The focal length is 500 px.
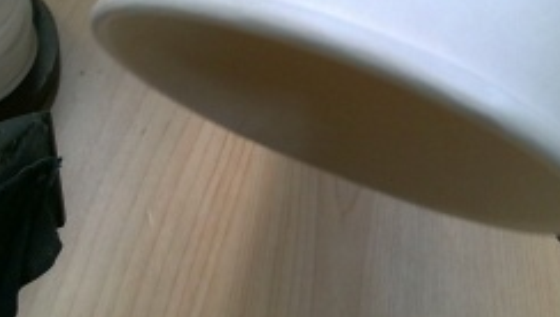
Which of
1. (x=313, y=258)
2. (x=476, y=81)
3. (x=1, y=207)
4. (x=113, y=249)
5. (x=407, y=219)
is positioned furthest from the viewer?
(x=407, y=219)

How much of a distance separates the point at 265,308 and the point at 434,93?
163 millimetres

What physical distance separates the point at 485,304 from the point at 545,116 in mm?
193

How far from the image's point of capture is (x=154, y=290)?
18.5 cm

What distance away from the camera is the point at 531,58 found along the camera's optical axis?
2.03 inches

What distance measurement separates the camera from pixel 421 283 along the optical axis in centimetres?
21.6

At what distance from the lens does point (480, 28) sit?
50 millimetres

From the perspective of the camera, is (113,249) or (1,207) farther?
(113,249)

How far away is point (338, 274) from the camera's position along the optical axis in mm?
208

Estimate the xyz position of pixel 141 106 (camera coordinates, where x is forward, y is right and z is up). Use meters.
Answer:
(0.221, -0.063, 0.023)

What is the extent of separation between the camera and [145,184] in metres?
0.204

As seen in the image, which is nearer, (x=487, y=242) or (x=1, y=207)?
(x=1, y=207)

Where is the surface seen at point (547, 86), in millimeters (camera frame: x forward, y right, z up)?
(50, 26, 7)

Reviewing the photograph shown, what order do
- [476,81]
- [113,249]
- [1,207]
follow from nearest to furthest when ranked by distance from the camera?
1. [476,81]
2. [1,207]
3. [113,249]

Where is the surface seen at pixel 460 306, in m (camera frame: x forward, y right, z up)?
(0.216, 0.075, -0.061)

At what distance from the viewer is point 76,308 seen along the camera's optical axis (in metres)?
0.174

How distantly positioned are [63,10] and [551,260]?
10.31 inches

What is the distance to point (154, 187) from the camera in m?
0.204

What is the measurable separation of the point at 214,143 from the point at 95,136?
5.1 centimetres

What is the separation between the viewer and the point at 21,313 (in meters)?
0.168

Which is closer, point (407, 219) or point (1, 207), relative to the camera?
point (1, 207)

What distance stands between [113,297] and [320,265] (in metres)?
0.081

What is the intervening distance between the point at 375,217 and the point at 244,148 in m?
0.066
